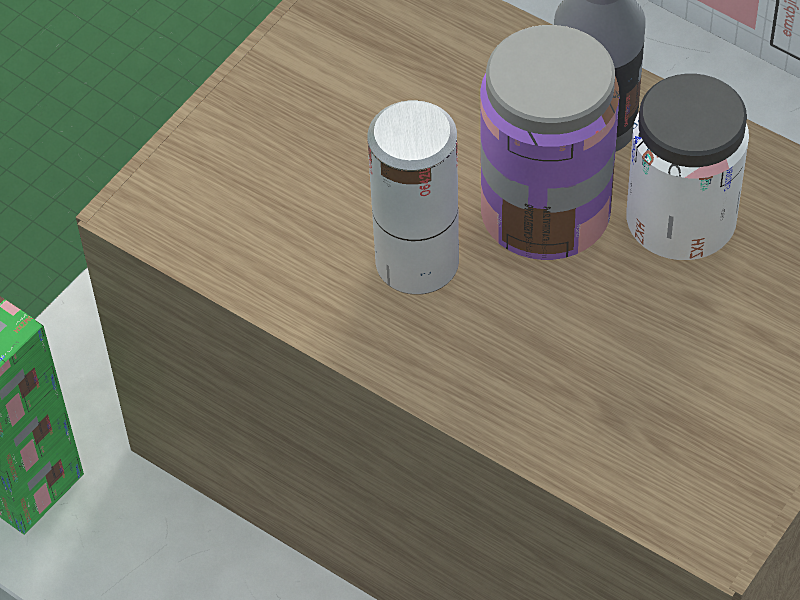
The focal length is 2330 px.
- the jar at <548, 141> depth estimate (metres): 1.38
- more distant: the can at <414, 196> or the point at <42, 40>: point at <42, 40>
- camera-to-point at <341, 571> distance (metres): 1.66
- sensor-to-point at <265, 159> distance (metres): 1.54
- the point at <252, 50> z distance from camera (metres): 1.59
